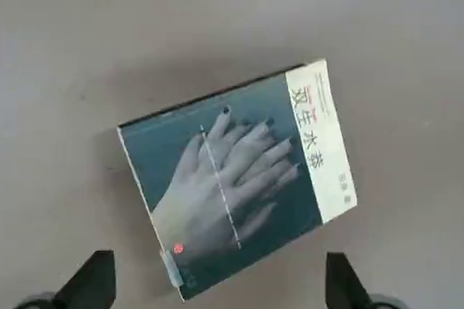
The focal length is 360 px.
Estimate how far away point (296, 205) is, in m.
0.366
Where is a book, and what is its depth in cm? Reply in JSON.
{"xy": [241, 168], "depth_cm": 33.6}
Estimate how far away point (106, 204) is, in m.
0.320
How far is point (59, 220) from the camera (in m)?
0.306
